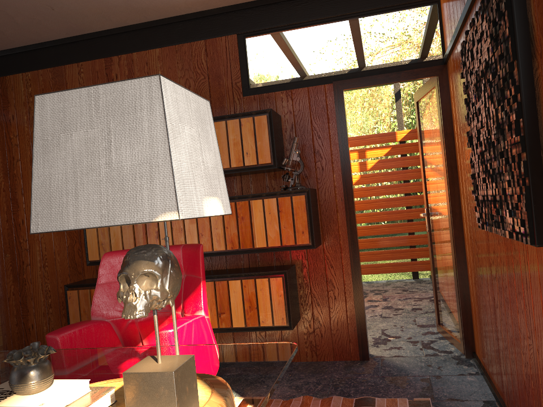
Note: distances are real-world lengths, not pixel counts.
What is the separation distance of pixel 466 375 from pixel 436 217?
1.18 meters

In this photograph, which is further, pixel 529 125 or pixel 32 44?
pixel 32 44

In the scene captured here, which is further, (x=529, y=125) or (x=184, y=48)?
(x=184, y=48)

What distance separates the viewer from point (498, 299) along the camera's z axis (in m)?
2.38

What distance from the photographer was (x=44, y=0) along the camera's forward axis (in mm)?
3231

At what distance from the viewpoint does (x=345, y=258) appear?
11.4ft

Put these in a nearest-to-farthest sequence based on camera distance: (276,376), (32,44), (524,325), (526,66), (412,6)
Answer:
(276,376) → (526,66) → (524,325) → (412,6) → (32,44)

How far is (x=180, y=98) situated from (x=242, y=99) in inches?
105

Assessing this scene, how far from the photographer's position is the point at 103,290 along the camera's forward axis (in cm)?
251

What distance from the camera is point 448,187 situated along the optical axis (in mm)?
3369

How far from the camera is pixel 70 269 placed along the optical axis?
155 inches

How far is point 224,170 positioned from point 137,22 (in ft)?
4.54

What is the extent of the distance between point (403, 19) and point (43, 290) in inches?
133

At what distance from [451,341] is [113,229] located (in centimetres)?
254

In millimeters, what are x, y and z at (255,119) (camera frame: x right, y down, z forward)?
(-101, -546, 3264)

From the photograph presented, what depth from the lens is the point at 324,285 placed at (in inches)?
138

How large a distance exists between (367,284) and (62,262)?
12.8 ft

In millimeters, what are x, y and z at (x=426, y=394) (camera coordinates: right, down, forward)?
(847, 1049, 2751)

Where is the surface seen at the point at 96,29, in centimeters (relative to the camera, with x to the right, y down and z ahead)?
(-133, -132, 379)

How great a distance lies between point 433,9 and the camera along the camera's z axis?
3.34 m

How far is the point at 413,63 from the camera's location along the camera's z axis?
11.0 feet

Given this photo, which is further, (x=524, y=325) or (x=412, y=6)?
(x=412, y=6)

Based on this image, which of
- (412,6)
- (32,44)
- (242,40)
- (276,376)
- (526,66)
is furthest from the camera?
(32,44)
